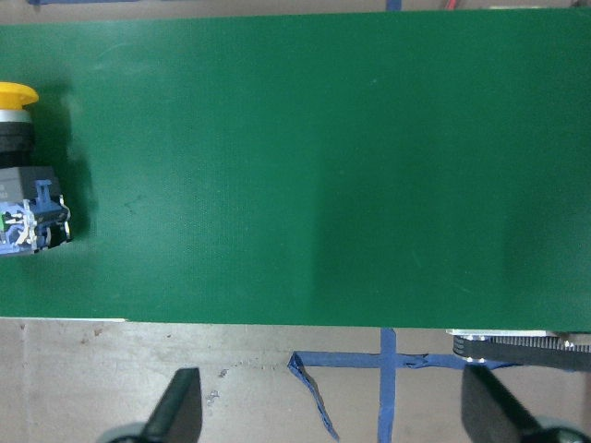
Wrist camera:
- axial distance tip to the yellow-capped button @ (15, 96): 52 millimeters
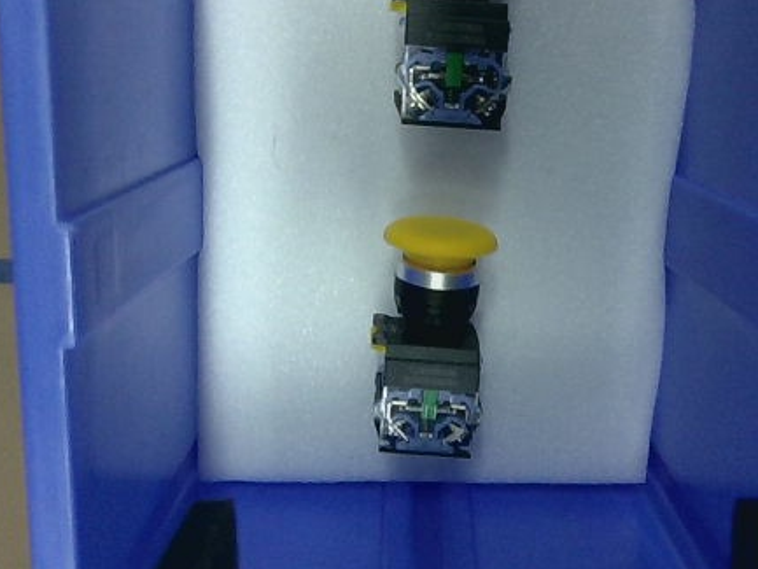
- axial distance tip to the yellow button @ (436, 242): 110 millimeters
